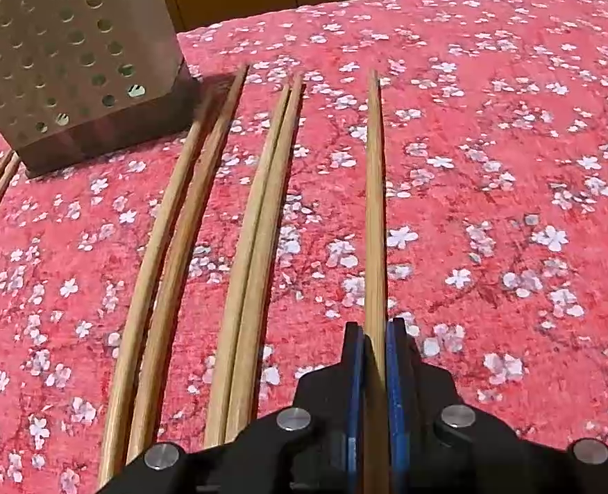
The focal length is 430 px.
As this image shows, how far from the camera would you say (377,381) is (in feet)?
0.387

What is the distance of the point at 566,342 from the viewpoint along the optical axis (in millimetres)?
112

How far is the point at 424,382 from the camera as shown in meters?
0.088

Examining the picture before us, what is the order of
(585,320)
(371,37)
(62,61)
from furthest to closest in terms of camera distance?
1. (371,37)
2. (62,61)
3. (585,320)

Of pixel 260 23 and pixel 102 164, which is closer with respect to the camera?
pixel 102 164

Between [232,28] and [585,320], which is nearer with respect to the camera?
[585,320]

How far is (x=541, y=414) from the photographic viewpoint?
0.333 feet

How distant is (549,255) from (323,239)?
0.082m

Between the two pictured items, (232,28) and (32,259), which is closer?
(32,259)

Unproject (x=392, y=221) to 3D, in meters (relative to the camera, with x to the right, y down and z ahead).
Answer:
(0.033, -0.009, 0.157)

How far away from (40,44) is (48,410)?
17.2 cm

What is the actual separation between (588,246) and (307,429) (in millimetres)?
119

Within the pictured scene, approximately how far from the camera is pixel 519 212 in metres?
0.145

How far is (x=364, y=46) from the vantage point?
0.811 ft

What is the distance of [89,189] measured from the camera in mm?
215

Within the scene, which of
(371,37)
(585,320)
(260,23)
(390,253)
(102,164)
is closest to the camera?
(585,320)

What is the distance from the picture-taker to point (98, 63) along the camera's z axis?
0.625 ft

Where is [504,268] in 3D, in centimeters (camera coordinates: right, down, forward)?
(6.7, 0.8, 13.3)

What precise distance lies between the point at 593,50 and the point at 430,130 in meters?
0.148

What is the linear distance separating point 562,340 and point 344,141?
12.6 cm

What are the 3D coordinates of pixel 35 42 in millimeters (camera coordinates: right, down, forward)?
(-146, -101, 172)

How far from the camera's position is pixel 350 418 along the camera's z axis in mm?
79

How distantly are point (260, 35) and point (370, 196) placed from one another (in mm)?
189
